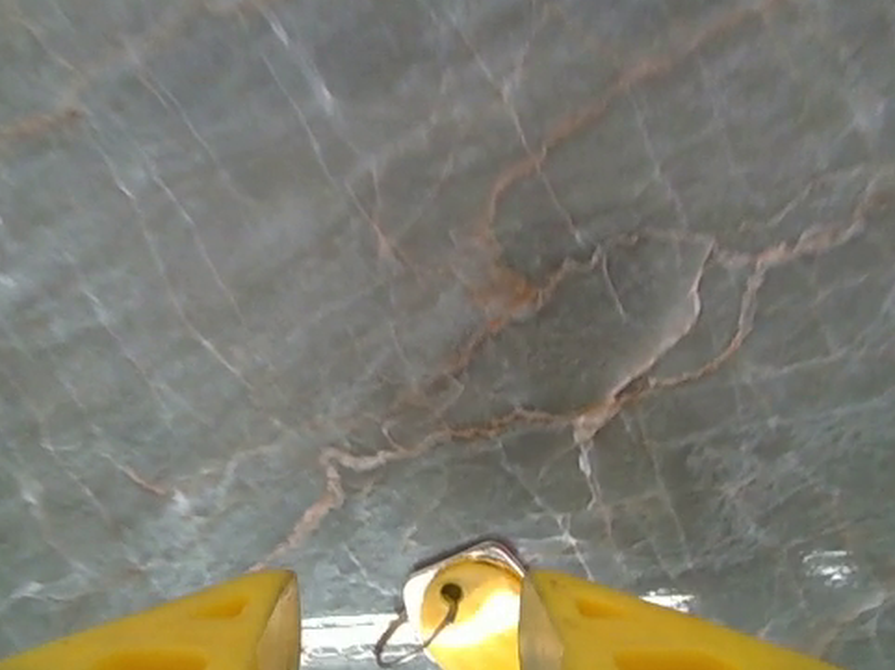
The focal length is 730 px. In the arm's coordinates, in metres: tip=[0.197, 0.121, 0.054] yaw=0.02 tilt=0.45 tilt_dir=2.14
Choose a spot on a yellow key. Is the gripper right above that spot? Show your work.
Yellow key: pixel (479, 633)
Going straight down, the gripper lands at: (468, 500)
Offset right in the image ≈ 0.004 m
Offset up in the image ≈ -0.023 m
Image right, in the arm's axes = (cos(yaw), sin(yaw)) = (cos(0.02), sin(0.02)) = (1.000, 0.020)
Image up, in the arm's axes = (-sin(yaw), cos(yaw)) = (-0.020, 1.000)
Move = offset right × image right + offset up × image up = 0.004 × (1.000, 0.020) + (-0.023) × (-0.020, 1.000) = (0.004, -0.023) m
New position = tip + move = (0.197, 0.121) + (0.004, -0.023) = (0.201, 0.098) m
Length of the move = √(0.004² + (-0.023)²) = 0.023 m
Lined up (within 0.02 m)? 0.023 ≥ 0.02, so no
